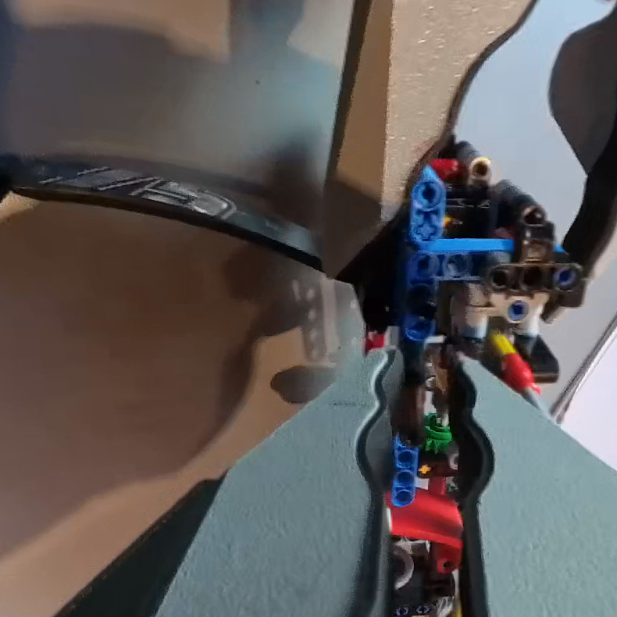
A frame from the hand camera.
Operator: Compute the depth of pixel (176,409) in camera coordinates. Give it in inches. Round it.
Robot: 9 in from the camera.
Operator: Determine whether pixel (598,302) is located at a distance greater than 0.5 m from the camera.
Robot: nope
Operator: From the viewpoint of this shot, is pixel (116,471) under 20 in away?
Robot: yep
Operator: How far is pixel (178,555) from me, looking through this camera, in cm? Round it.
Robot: It's roughly 8 cm from the lens.
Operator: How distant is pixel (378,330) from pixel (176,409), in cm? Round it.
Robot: They're about 10 cm apart.
